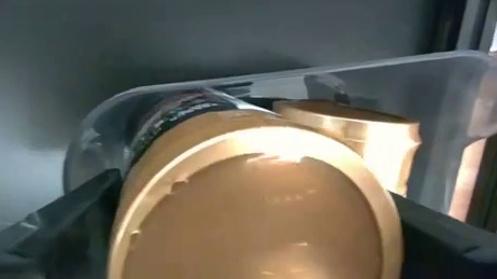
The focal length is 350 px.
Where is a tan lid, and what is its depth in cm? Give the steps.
Location: (256, 238)
Edge pixels: (117, 217), (397, 217)
Span in pixels = 397 - 117 = 280 px
Physical span ≈ 5.5 cm
Distance = focal length × physical span / span in pixels = 350 × 5.5 / 280 = 6.9 cm
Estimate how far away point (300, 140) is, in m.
0.067
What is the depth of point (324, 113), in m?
0.141
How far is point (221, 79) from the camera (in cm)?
16.0
